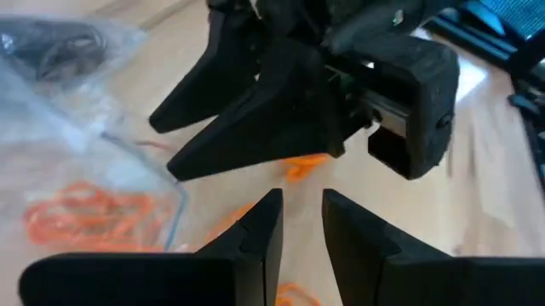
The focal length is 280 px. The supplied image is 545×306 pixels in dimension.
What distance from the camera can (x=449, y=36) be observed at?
541 mm

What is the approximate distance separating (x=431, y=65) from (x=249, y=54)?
12.0cm

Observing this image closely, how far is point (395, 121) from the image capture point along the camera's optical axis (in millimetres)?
101

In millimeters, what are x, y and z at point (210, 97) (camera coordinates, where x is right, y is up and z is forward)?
(-40, 36, 171)

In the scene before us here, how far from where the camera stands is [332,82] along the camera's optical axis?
4.22 inches

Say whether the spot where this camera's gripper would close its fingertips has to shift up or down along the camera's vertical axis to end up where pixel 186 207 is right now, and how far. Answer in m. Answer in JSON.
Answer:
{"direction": "down", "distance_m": 0.021}

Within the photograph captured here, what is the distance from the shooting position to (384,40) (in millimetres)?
93

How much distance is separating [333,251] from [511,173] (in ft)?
1.307

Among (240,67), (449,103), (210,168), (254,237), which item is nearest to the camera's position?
(254,237)

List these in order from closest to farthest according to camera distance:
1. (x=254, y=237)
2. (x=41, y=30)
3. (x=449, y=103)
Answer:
(x=254, y=237) < (x=449, y=103) < (x=41, y=30)

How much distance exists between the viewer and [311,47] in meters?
0.102

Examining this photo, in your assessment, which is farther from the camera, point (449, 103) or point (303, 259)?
point (303, 259)

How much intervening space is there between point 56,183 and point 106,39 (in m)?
0.150

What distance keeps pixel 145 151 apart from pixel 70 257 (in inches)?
8.16

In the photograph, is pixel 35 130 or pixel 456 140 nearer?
pixel 35 130

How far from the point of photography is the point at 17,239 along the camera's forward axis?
170mm

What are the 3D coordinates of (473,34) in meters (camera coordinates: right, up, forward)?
(0.405, 0.247, 0.555)

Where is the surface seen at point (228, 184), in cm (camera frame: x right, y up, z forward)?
(-3.9, -2.4, 23.2)

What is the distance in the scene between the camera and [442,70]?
0.079m

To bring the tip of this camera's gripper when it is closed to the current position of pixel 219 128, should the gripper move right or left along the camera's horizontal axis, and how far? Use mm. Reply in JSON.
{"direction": "left", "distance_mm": 34}

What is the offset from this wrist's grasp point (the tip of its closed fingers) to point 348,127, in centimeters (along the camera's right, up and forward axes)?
(2.3, 3.2, 1.6)

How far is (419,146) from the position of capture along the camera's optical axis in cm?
9.6

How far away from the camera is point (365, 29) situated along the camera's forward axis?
0.337 ft

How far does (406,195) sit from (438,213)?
0.039 m

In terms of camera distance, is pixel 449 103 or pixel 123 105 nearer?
pixel 449 103

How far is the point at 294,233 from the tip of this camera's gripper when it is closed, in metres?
0.124

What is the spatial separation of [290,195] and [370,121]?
0.419ft
